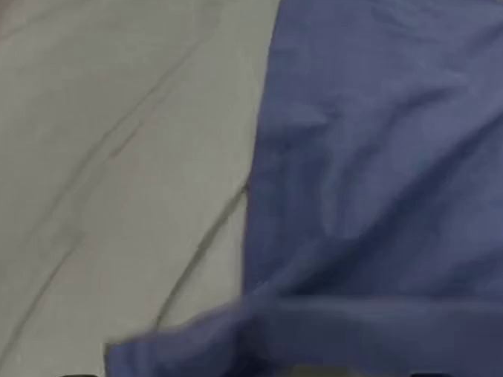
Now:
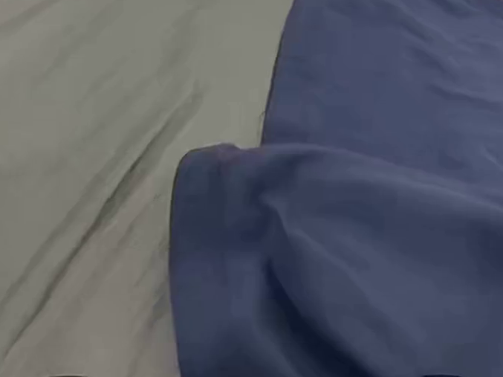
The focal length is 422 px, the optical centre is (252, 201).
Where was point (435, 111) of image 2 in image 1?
[391, 47]
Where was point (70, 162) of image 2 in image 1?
[139, 74]
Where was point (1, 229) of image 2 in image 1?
[91, 111]
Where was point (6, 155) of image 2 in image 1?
[90, 72]
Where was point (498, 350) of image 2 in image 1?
[448, 176]
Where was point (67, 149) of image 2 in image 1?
[136, 68]
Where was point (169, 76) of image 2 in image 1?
[203, 28]
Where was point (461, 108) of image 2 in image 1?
[411, 46]
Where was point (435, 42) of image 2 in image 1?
[392, 8]
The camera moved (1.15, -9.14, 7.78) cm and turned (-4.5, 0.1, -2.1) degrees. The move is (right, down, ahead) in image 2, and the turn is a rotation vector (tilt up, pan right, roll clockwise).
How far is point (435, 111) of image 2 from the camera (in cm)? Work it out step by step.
Same point in image 1: (391, 47)
Lens distortion: too large to triangulate
Depth by eye ≈ 22.2 cm
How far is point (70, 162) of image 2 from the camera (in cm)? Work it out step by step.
Same point in image 1: (139, 74)
Lens distortion: too large to triangulate
Depth by eye ≈ 18.4 cm
